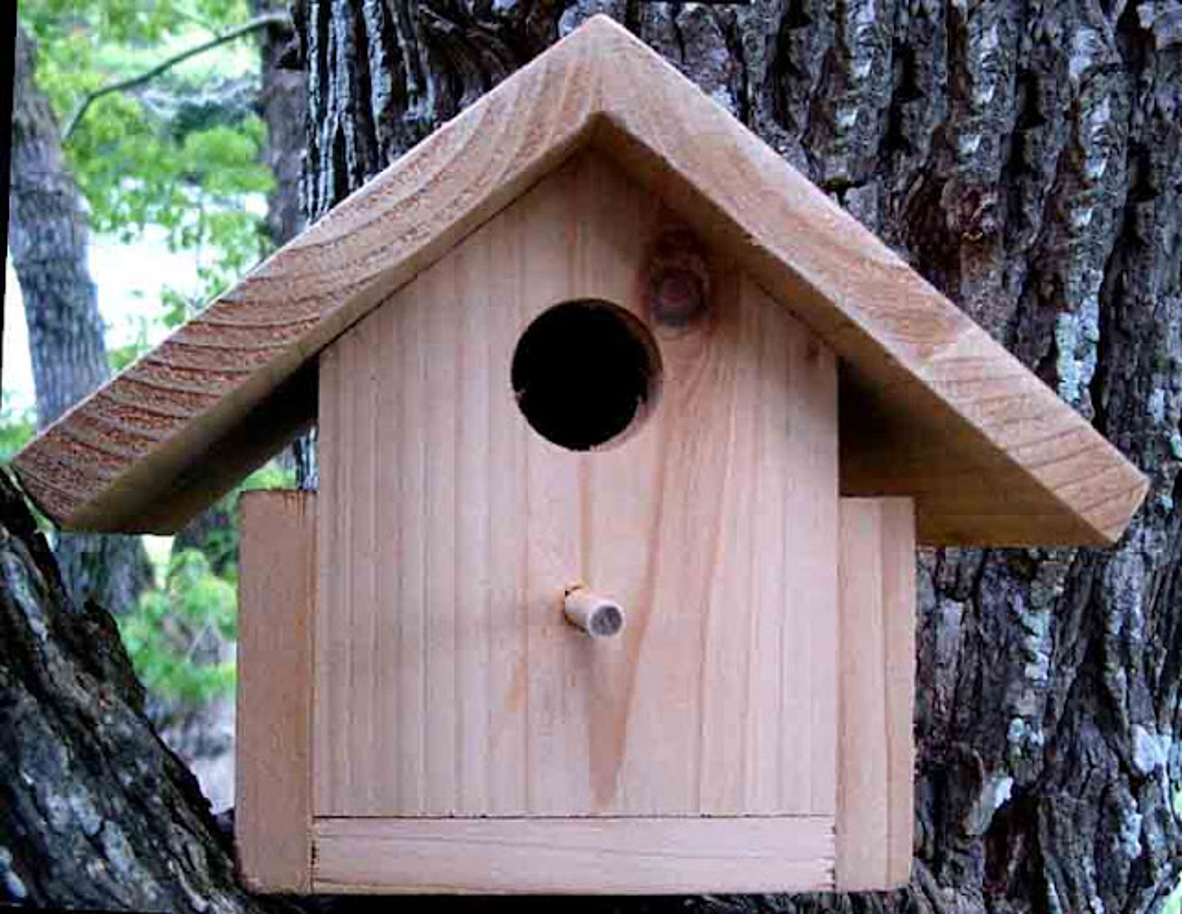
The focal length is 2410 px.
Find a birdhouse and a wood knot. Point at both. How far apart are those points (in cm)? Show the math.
Birdhouse: at (588, 506), depth ~ 58.7 cm
Wood knot: at (676, 279), depth ~ 59.4 cm
Offset across the image ~ 6.0 cm
Depth offset = 59.4 - 58.7 = 0.7 cm
Straight-line distance = sqrt(offset across the image**2 + depth offset**2) = sqrt(6.0**2 + 0.7**2) = 6.0 cm
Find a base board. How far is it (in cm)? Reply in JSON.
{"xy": [575, 853], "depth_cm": 58.8}
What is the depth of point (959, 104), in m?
0.716
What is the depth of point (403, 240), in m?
0.553
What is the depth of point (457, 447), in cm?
58.3
